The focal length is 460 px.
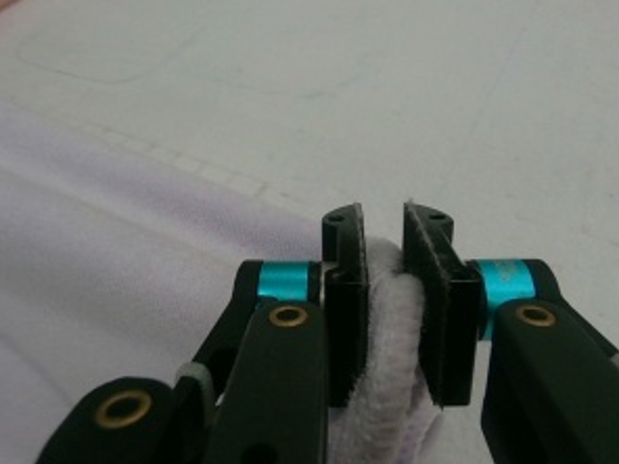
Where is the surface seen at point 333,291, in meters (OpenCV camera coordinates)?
(0.004, 0.010, 0.079)

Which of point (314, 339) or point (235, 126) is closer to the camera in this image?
point (314, 339)

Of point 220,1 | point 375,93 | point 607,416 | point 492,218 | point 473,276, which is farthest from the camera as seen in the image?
point 220,1

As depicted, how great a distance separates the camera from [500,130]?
0.685 feet

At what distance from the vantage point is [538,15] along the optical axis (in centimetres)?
25.9

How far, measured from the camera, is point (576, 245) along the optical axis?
166mm

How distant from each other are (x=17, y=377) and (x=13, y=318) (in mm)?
25

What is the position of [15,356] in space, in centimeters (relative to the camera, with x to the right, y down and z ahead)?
(-11.5, 4.9, 18.6)

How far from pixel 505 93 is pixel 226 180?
14.7 centimetres

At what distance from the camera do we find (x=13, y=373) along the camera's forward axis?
0.182 metres

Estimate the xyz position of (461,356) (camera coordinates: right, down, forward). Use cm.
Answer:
(2.6, 2.1, 7.7)

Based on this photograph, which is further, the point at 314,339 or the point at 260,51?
the point at 260,51

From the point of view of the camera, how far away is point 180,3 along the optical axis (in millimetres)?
359

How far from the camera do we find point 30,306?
7.43 inches

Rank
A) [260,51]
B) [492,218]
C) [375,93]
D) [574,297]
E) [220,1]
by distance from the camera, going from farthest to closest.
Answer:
[220,1] → [260,51] → [375,93] → [492,218] → [574,297]

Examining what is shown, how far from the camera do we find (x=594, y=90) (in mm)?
213

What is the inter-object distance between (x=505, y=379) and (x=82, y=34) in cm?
39.7

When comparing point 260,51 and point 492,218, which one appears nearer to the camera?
point 492,218

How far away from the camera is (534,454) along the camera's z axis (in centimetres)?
5.9

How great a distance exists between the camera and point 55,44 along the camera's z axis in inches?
13.95

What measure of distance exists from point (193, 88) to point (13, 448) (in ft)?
0.666

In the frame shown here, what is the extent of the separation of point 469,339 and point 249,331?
0.122 feet

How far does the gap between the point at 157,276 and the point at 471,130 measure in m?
0.154
